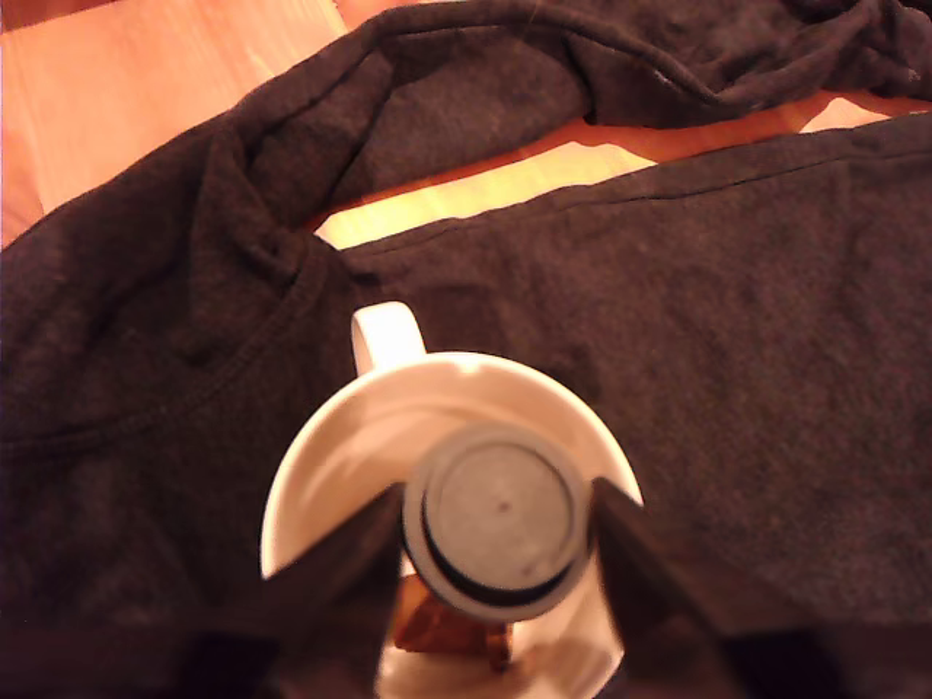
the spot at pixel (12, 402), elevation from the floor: 3 cm
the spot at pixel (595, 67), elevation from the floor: 3 cm
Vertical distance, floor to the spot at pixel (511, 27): 3 cm
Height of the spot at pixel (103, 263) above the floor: 3 cm
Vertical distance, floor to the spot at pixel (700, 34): 2 cm
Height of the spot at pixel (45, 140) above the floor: 0 cm
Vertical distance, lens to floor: 22 cm
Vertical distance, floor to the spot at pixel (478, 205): 0 cm
